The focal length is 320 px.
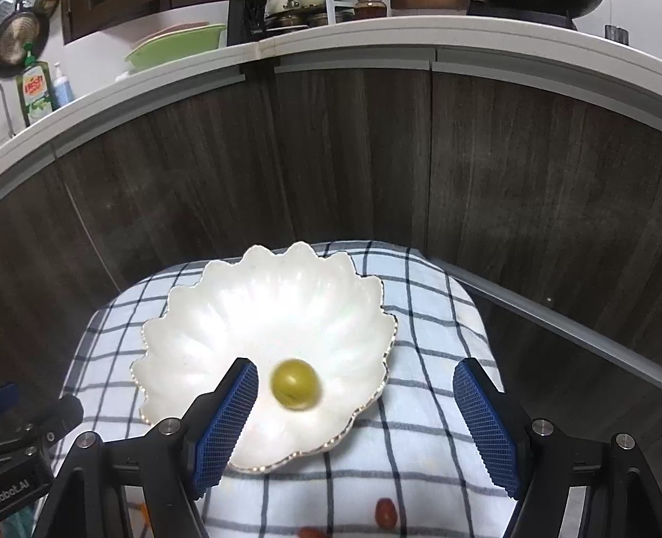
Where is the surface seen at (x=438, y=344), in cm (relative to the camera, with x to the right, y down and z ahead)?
(12.0, 8.5, 33.8)

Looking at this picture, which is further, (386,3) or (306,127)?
(386,3)

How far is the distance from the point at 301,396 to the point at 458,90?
1.310 ft

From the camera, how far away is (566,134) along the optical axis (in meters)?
0.266

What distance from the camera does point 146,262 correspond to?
0.566 meters

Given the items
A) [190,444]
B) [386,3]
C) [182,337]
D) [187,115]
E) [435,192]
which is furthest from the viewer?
[386,3]

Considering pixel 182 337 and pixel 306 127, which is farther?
pixel 306 127

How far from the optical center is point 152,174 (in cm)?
50.7

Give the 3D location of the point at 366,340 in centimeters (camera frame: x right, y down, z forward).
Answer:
(3.7, 7.5, 32.9)

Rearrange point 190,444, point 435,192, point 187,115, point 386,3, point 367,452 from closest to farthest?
point 190,444, point 367,452, point 435,192, point 187,115, point 386,3

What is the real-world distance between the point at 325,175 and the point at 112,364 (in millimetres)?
507

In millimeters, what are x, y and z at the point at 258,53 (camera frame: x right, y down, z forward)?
(-152, -429, 522)

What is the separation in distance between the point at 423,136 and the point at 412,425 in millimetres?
373

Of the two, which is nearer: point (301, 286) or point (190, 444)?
point (190, 444)

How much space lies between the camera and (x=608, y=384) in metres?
0.355

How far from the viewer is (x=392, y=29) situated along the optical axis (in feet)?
1.072

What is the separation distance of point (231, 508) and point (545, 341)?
50.0 centimetres

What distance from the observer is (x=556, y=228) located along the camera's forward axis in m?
0.337

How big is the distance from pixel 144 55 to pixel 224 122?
0.408 metres

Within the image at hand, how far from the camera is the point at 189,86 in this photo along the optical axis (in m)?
0.483

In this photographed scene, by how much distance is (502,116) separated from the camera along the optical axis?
31.7 centimetres

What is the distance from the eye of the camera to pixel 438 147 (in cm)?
40.9

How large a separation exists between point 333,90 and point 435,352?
43.9 centimetres
